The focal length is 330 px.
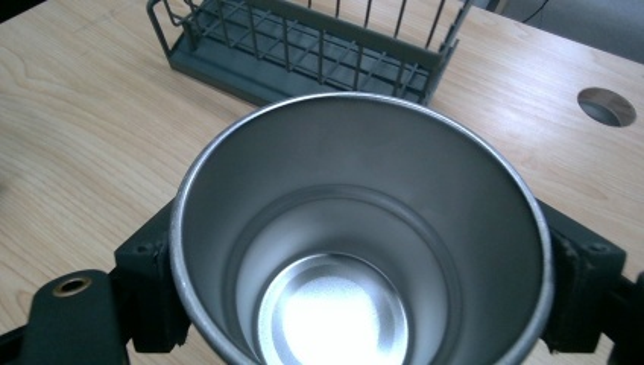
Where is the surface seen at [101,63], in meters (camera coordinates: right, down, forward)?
(-0.209, -0.113, 0.311)

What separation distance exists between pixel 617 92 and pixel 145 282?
1.357 ft

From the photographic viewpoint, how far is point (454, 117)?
288mm

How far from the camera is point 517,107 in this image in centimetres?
29.7

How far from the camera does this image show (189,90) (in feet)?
0.970

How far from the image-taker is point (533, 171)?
0.261 meters

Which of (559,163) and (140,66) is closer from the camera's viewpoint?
(559,163)

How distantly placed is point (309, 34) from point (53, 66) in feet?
0.793

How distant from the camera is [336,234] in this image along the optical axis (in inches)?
4.69

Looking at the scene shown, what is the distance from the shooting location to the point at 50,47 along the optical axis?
320mm

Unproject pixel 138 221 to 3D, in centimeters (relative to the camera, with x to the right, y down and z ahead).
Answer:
(-12.8, 2.7, 23.0)

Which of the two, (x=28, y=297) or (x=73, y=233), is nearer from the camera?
(x=28, y=297)

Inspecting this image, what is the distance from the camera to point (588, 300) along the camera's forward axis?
64mm

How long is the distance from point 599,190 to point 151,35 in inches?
16.77

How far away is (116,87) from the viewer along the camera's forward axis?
296 mm

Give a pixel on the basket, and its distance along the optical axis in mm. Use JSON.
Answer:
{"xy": [310, 46], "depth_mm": 295}

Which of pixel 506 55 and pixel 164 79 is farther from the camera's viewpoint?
pixel 506 55

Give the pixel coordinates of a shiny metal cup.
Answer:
(357, 234)

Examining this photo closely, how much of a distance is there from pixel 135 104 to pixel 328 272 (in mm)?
251
